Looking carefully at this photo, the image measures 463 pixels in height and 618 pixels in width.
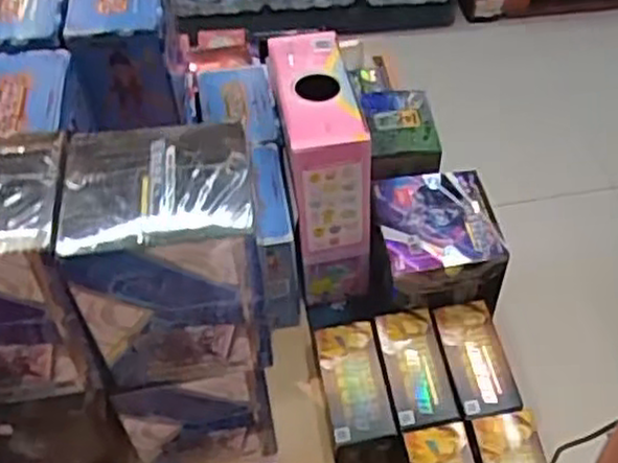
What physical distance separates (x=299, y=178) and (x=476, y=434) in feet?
0.919

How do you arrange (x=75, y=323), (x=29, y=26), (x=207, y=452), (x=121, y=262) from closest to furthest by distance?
(x=121, y=262) < (x=75, y=323) < (x=29, y=26) < (x=207, y=452)

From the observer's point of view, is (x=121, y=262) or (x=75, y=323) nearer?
(x=121, y=262)

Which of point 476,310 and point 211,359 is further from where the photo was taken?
point 476,310

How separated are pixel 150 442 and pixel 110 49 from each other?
0.317m

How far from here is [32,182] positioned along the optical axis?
46.7 cm

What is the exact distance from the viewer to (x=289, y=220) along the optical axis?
0.676 m

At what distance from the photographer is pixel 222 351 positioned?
546mm

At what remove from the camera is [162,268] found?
0.460 m

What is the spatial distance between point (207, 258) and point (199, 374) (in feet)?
0.462

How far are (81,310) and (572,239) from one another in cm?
145.1

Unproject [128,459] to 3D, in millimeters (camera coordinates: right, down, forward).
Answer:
(-142, 183, 651)

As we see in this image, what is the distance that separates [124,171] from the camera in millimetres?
477

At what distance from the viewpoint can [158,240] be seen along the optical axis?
1.464 feet

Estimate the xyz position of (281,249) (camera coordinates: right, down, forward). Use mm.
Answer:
(-22, 15, 675)

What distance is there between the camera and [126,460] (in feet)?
2.139

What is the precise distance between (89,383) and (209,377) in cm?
8.1

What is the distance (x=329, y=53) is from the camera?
729 mm

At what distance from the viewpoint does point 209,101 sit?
764mm

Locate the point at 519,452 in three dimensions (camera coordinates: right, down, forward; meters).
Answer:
(0.188, 0.197, 0.661)

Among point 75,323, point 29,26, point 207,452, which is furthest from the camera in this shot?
point 207,452

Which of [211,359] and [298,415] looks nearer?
[211,359]

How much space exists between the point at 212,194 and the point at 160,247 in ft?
0.146
